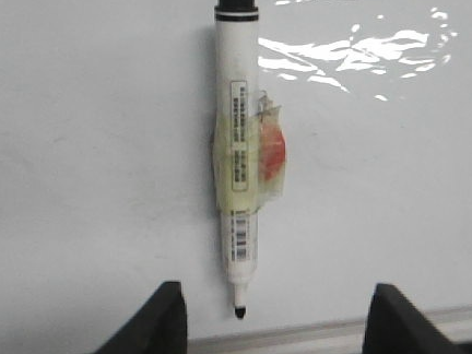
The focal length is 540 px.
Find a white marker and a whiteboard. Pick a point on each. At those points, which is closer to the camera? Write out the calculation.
White marker: pixel (236, 145), depth ≈ 20.3 cm
Whiteboard: pixel (443, 68), depth ≈ 23.0 cm
Depths: 20.3 < 23.0
Closer: white marker
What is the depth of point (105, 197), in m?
0.229
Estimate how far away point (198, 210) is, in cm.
23.6
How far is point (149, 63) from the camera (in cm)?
21.6
